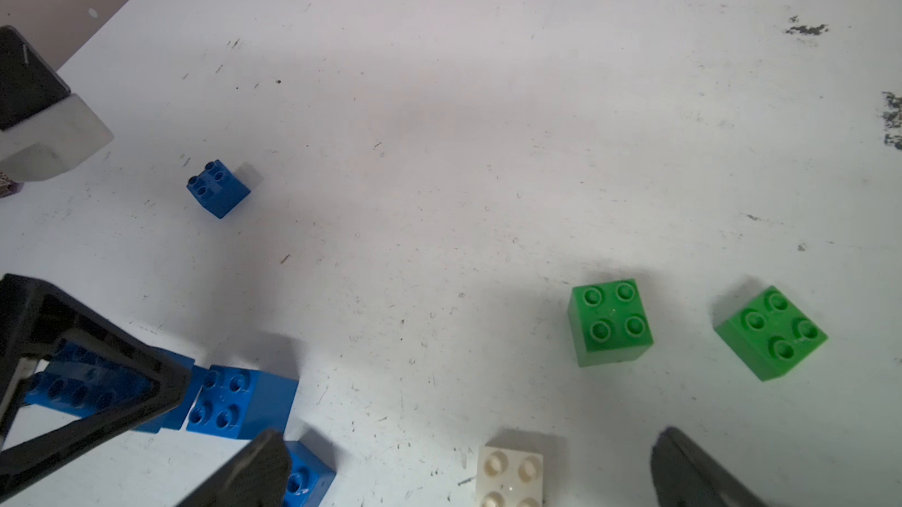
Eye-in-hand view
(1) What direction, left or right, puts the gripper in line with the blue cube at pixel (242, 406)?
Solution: Left
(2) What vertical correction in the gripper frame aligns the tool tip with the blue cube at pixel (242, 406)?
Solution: Down: 7.2 centimeters
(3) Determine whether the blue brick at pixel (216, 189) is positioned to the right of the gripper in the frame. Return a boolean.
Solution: False
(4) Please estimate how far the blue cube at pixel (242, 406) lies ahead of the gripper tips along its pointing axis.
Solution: 7.2 centimeters
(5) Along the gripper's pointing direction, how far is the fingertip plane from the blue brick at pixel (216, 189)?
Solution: 21.3 centimeters
